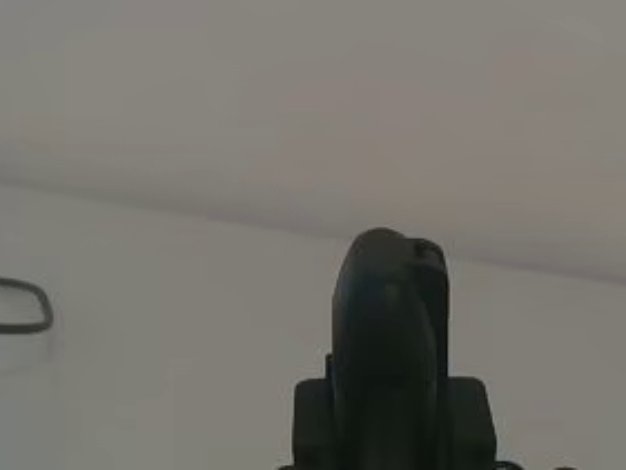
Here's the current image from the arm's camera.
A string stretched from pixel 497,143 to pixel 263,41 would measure 16 cm.
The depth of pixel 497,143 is 55 cm.
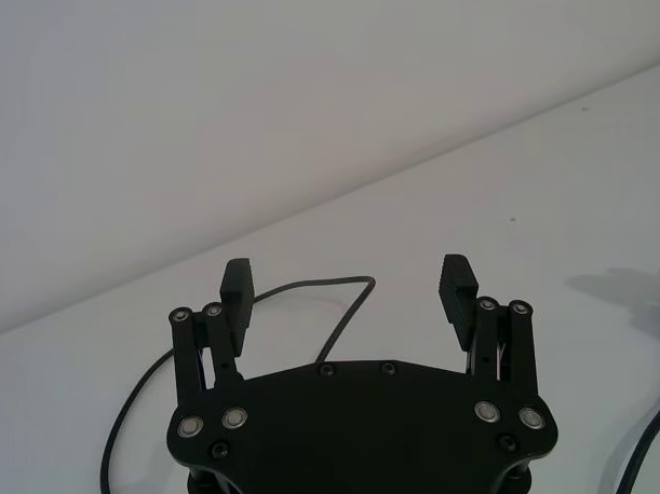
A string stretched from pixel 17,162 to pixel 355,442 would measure 40 cm.
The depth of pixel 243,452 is 10 cm.
